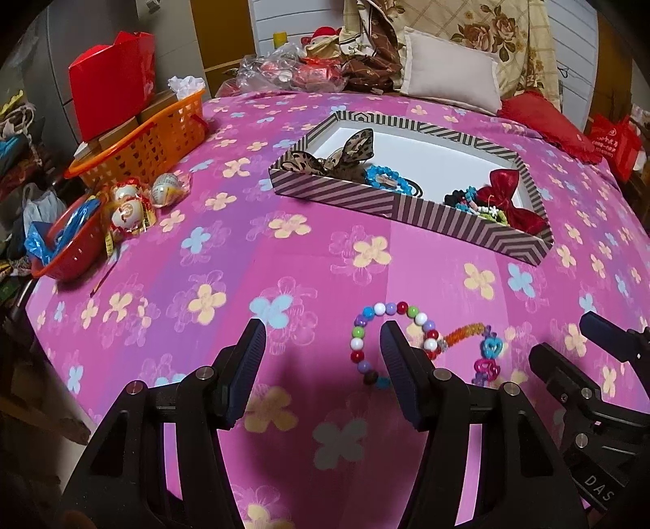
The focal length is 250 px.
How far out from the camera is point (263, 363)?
6.84 inches

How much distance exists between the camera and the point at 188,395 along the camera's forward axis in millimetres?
64

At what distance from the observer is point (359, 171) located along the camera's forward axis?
278 millimetres

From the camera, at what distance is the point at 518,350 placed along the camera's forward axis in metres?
0.154

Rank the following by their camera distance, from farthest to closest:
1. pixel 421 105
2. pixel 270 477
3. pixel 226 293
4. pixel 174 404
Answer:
pixel 421 105 > pixel 226 293 > pixel 270 477 > pixel 174 404

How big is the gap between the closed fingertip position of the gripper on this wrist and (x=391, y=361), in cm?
4.4

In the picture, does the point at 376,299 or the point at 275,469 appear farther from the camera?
the point at 376,299

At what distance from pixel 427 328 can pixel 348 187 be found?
154 millimetres

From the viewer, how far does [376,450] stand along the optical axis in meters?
0.129

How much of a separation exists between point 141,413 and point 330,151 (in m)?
0.378

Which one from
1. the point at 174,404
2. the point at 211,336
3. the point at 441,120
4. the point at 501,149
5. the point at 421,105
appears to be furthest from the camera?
the point at 421,105

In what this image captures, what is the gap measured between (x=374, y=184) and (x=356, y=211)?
0.119ft

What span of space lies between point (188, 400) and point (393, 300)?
0.170 meters

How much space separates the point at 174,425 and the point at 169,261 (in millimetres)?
176

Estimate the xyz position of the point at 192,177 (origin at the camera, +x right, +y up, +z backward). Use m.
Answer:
(-0.200, 0.138, -0.335)

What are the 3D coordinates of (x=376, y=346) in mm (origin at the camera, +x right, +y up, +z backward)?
(41, -59, -175)

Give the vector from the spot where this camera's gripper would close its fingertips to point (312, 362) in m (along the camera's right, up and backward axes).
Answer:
(-0.007, -0.034, -0.041)

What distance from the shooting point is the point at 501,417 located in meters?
0.051

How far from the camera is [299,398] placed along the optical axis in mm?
156

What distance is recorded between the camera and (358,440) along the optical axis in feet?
0.441

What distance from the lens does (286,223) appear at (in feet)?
0.867

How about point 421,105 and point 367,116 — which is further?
point 421,105

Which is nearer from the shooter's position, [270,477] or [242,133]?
[270,477]

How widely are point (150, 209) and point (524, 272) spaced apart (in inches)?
18.81

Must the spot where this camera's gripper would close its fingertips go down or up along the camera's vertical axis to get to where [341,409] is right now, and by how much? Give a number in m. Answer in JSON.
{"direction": "down", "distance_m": 0.061}

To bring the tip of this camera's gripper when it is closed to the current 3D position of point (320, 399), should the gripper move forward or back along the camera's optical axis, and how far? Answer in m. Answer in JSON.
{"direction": "forward", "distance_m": 0.024}

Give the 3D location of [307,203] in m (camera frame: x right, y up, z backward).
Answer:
(-0.017, 0.073, -0.284)
